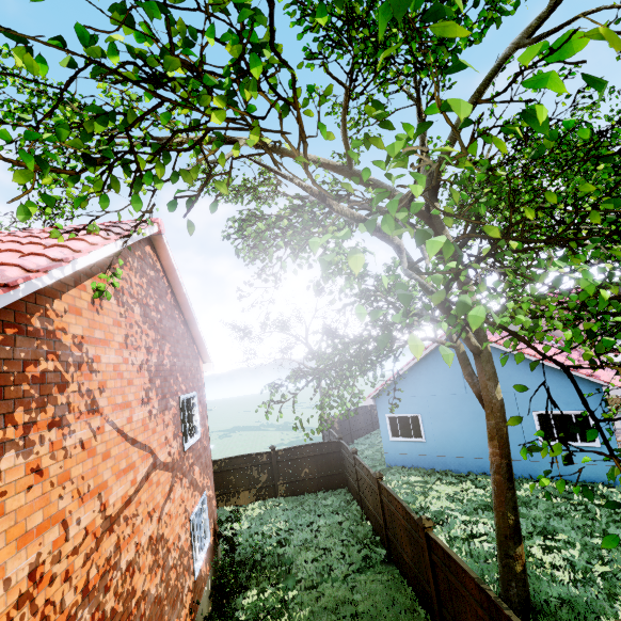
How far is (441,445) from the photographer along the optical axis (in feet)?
56.8

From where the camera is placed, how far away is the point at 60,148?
833 centimetres

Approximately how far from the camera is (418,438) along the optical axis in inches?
711

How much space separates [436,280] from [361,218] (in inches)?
101

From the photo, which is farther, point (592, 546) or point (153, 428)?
point (592, 546)

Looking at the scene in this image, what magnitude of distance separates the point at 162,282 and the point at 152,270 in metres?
0.77

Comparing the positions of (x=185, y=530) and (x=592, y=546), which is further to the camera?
(x=592, y=546)

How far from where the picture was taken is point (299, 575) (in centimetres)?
993

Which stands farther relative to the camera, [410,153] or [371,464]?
[371,464]

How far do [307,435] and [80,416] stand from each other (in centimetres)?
543

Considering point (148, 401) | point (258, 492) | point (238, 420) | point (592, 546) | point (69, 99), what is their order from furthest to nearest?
point (238, 420) > point (258, 492) > point (592, 546) > point (69, 99) > point (148, 401)

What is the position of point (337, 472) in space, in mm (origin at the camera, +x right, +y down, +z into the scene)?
(1323, 7955, 16656)

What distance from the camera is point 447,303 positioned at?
3.95 meters

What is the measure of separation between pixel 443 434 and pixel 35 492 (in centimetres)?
1743

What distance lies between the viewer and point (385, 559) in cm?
1026

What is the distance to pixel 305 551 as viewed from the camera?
11277 millimetres

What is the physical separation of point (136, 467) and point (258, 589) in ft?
22.8

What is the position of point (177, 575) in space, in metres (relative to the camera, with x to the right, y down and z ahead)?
(-2.78, 5.55, 6.97)

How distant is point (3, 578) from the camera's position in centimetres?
281

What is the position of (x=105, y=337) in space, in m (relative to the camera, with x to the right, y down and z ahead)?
(-3.17, 0.43, 5.18)

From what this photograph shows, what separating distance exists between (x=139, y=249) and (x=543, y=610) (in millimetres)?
12399

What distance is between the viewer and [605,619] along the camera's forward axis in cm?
721

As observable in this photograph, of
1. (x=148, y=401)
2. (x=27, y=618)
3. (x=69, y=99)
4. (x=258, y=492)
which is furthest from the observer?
(x=258, y=492)
